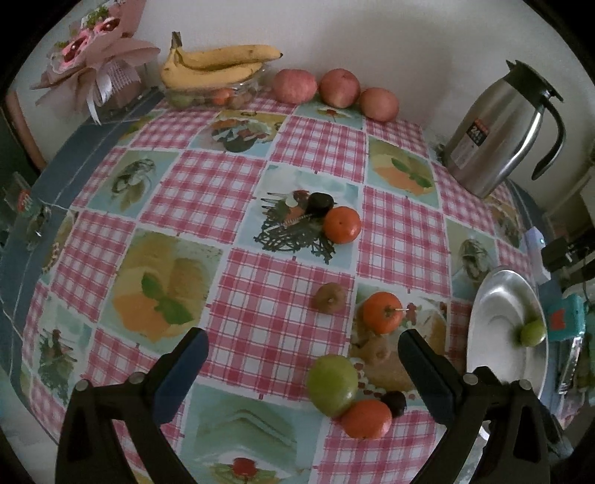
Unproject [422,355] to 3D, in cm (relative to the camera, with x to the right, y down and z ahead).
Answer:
(5.1, 3.9, 8.1)

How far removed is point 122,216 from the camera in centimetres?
21.1

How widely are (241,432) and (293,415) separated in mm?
48

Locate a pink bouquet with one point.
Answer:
(93, 56)

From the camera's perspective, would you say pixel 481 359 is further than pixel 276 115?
No

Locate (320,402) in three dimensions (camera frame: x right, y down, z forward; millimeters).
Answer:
(14, 105, 148)

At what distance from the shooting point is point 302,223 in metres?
0.235

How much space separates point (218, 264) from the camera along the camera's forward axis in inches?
8.10

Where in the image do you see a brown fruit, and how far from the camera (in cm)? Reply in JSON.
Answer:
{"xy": [329, 297], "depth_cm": 18.3}

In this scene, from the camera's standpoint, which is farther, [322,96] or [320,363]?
[322,96]

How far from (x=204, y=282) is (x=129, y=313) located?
0.288 ft

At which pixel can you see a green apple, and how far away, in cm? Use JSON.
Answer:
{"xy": [332, 384], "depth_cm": 14.8}

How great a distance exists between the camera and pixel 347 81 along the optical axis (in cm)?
30.1

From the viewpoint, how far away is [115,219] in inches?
8.20

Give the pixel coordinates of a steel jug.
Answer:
(498, 130)

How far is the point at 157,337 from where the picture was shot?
6.66 inches

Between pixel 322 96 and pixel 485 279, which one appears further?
pixel 322 96

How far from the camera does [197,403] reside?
0.152 m

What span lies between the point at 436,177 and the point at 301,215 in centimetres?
24.1

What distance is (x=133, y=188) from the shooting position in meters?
0.228

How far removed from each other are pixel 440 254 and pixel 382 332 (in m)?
0.137
